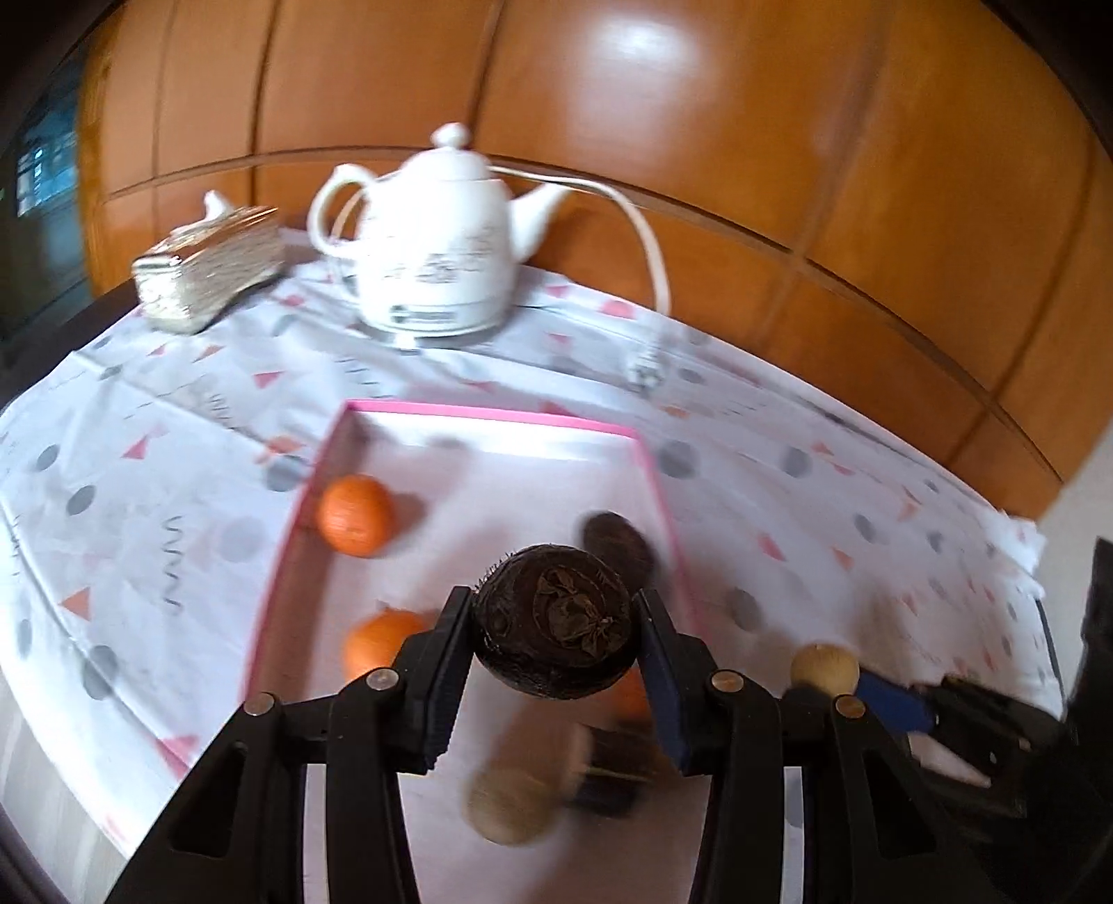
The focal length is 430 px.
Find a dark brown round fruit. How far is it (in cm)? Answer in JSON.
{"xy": [554, 626], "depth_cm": 10.0}
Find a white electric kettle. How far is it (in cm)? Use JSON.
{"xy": [438, 249], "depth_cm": 28.8}
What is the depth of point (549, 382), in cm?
32.4
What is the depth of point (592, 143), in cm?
34.0
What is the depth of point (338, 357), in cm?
30.3
